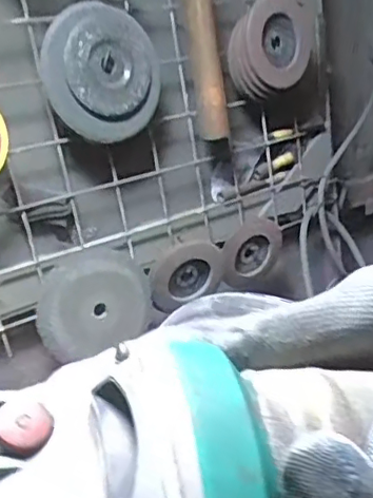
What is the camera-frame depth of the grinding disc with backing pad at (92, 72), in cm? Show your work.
Opposite edges: (99, 1), (99, 144)
Real span across the line of sight ≈ 14.1 cm
Span in pixels = 144 - 1 = 143 px
Focal length ≈ 620 px
Distance from the camera = focal length * real span / span in pixels = 620 * 14.1 / 143 = 61.1 cm
